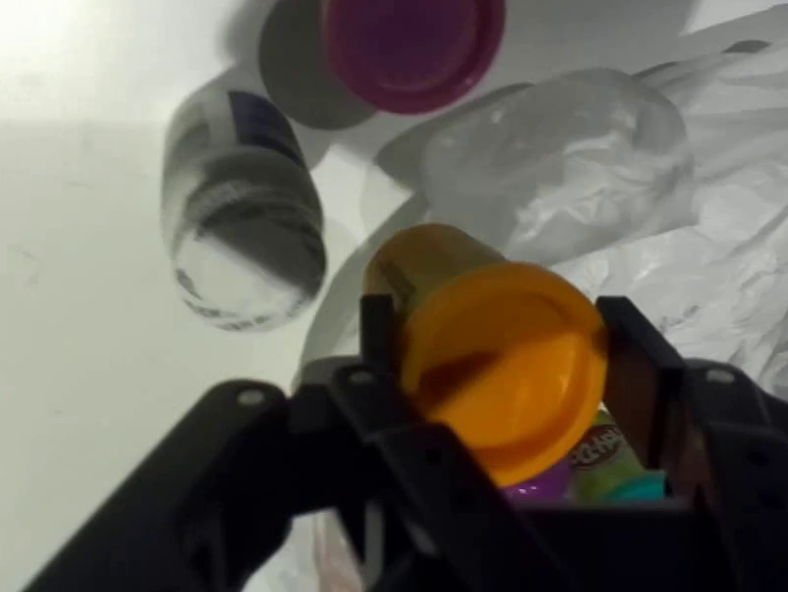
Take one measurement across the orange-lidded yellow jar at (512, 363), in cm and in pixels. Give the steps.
Physical size ≈ 6.6 cm
Endpoints: (383, 245), (584, 430)
Apparent size = √((584 - 383)² + (430 - 245)²) = 273 px
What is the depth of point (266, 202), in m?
0.188
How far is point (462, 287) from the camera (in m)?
0.148
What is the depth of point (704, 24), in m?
0.278
